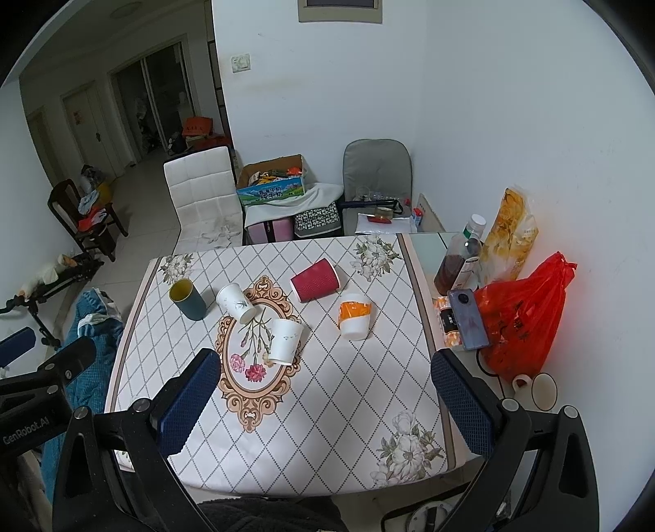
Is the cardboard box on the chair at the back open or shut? The cardboard box is open.
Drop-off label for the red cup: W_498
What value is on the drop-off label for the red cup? The drop-off label for the red cup reads W_498.
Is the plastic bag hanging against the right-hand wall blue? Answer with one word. No
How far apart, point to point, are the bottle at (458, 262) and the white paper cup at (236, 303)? About 57.4 centimetres
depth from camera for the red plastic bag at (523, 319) About 42.7 centimetres
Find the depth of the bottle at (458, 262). About 58.4 centimetres
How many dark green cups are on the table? There is one dark green cup on the table.
